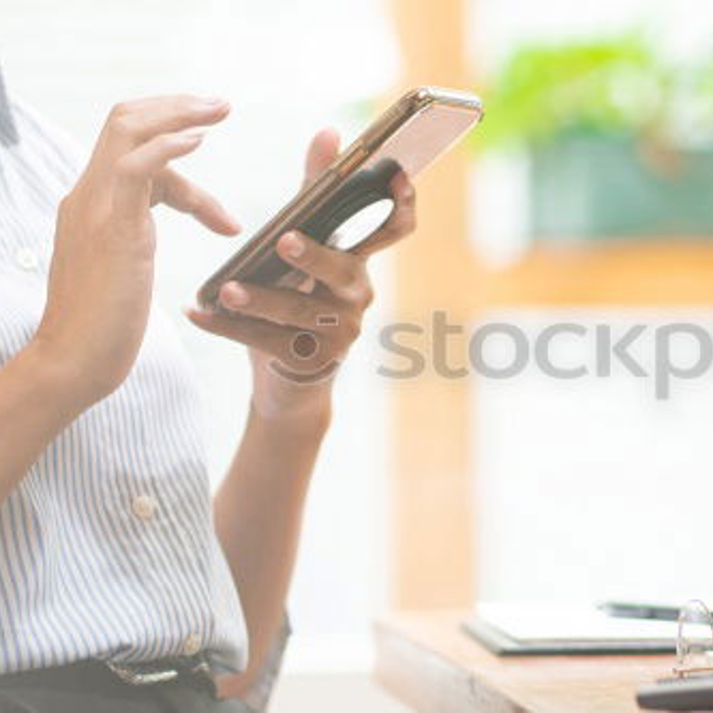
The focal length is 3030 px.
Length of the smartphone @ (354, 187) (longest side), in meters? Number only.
0.171

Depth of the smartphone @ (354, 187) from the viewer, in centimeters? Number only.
150.7

